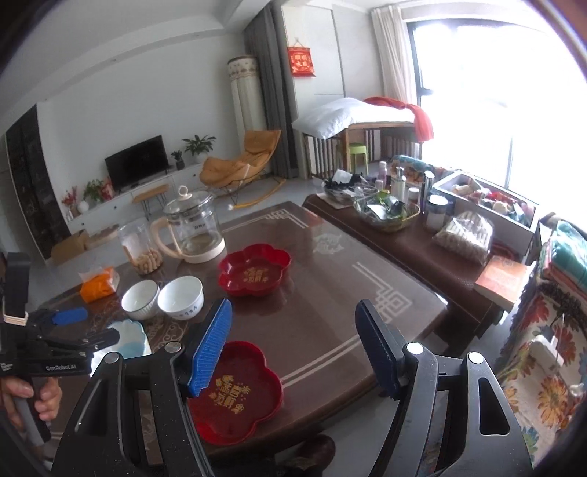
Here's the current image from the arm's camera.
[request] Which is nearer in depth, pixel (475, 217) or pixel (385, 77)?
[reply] pixel (475, 217)
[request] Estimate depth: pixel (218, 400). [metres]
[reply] 0.28 meters
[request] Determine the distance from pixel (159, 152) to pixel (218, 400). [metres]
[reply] 2.99 meters
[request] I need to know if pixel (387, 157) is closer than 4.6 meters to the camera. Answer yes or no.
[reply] yes
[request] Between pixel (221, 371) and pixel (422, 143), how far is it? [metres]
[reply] 3.17 meters
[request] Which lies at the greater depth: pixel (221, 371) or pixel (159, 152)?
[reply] pixel (159, 152)
